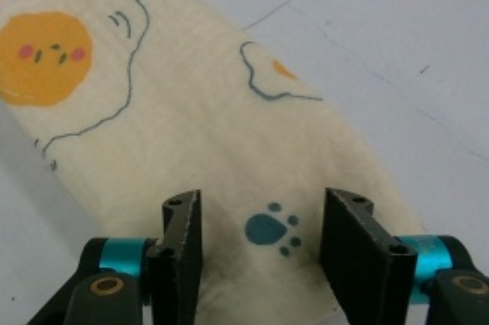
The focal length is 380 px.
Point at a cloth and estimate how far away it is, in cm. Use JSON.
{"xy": [160, 108], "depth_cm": 11.4}
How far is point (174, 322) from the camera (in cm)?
7.0
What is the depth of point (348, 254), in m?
0.080
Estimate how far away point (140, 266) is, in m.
0.072
